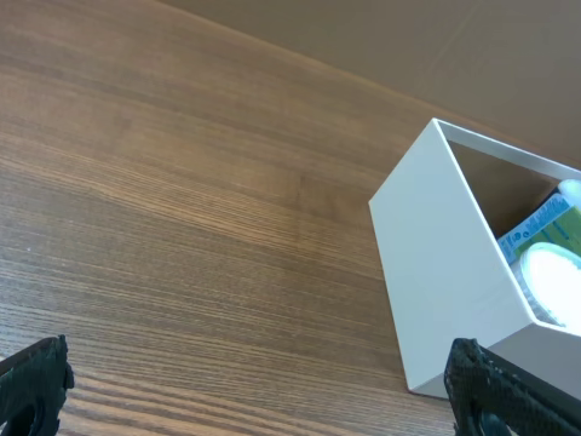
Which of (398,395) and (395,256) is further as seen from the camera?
(395,256)

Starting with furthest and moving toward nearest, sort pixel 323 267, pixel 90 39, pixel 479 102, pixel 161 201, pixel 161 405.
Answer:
1. pixel 479 102
2. pixel 90 39
3. pixel 323 267
4. pixel 161 201
5. pixel 161 405

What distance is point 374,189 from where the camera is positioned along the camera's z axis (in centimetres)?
41.8

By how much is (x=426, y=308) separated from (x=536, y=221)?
16.2cm

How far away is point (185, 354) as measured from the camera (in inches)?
8.94

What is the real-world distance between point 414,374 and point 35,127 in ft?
1.104

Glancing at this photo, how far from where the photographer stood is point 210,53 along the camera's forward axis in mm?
484

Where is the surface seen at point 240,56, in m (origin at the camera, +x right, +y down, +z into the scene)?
(-0.066, -0.211, 0.509)

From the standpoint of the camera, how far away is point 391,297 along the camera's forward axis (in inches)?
12.53

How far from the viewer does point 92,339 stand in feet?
0.693

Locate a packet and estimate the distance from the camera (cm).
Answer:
[550, 224], 34.9 cm

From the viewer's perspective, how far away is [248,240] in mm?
305

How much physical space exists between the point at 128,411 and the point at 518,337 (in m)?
0.205

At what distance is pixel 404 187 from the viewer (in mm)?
343

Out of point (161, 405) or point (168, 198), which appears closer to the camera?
point (161, 405)

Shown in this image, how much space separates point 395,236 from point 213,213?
0.152 meters

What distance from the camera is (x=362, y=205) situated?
39.3cm

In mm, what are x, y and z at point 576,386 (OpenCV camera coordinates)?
(175, 104, 253)
